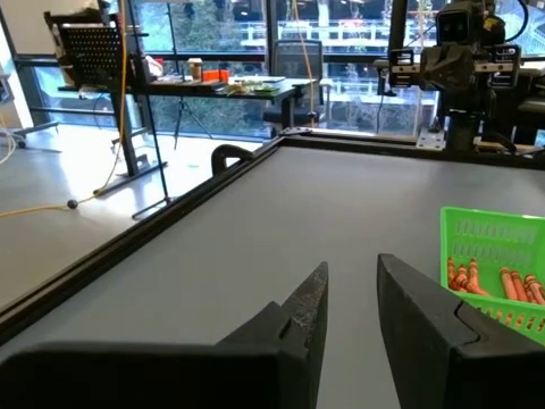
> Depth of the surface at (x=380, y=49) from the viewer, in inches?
approx. 122.7 inches
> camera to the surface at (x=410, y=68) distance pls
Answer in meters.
approx. 0.548 meters
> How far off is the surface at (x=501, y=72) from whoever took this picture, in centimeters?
approx. 47.7 centimeters
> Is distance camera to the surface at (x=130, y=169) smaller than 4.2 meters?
yes
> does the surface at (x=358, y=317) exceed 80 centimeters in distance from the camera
no
